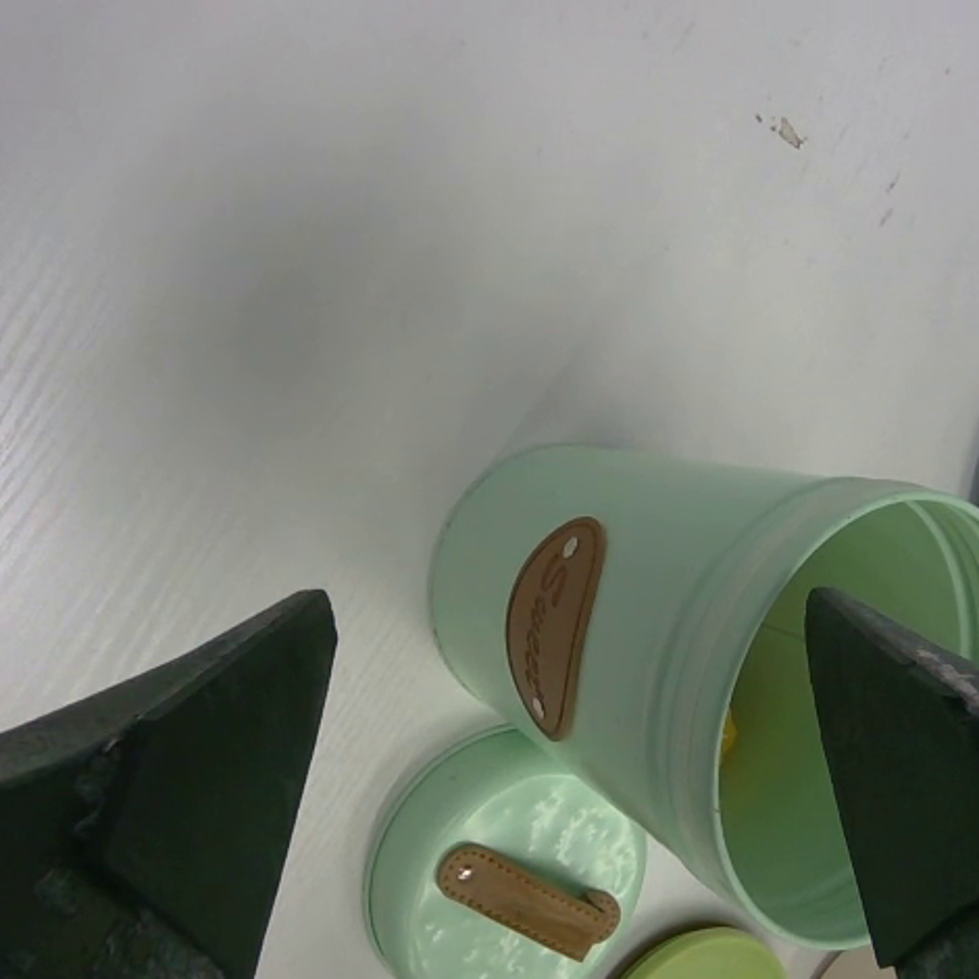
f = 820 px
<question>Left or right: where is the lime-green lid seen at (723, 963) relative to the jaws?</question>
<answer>right</answer>
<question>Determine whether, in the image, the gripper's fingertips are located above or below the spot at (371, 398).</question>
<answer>below</answer>
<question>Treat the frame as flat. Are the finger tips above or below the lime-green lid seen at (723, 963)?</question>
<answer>above</answer>
